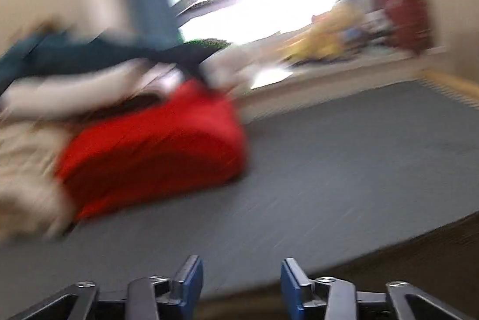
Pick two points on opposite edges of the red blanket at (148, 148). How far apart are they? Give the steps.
True span ≈ 26.0 cm
Edge pixels: (133, 114), (170, 196)
Span in the image = √((170 - 133)² + (196 - 114)²) = 90 px
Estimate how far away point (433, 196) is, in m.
0.60
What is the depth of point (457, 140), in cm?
74.6
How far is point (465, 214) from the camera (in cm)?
51.9
